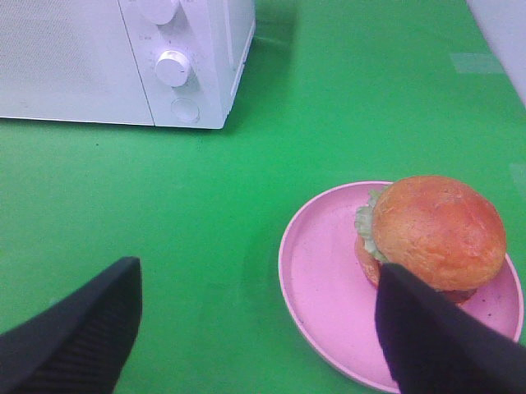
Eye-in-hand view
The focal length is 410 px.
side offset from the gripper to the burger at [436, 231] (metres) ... right: 0.129
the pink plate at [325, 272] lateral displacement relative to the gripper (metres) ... right: 0.064
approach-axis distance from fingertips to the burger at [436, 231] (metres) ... 0.165
